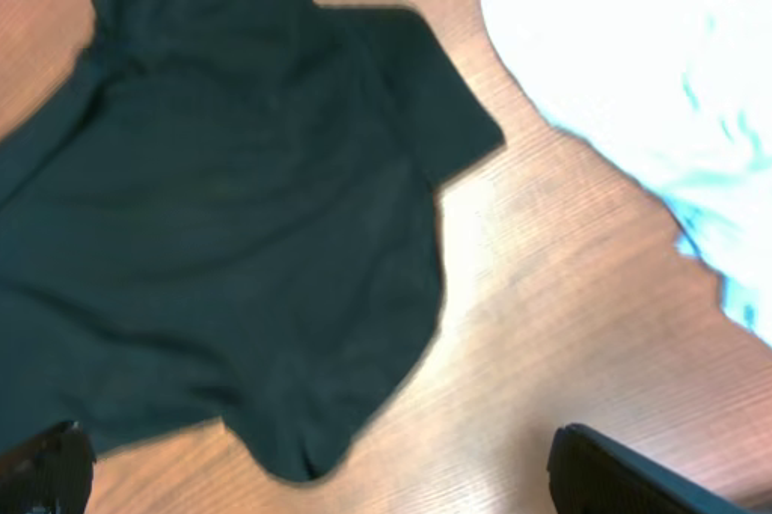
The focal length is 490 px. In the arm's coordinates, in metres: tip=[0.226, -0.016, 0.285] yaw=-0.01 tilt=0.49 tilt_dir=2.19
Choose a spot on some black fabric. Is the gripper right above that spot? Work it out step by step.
Black fabric: pixel (171, 261)
Going straight down, the gripper lands at: (438, 301)
Error right in the image ≈ -0.243 m
Error up in the image ≈ 0.028 m
Image right, in the arm's axes = (cos(yaw), sin(yaw)) = (cos(-0.01), sin(-0.01)) = (1.000, -0.010)
Image up, in the arm's axes = (-sin(yaw), cos(yaw)) = (0.010, 1.000)
Move = error right · image right + error up · image up = -0.243 · (1.000, -0.010) + 0.028 · (0.010, 1.000) = (-0.243, 0.030) m
New position = tip + move = (0.226, -0.016) + (-0.243, 0.030) = (-0.017, 0.014) m
Distance to move = √((-0.243)² + 0.030²) = 0.245 m
Lined up (within 0.02 m)? 0.245 ≥ 0.02, so no
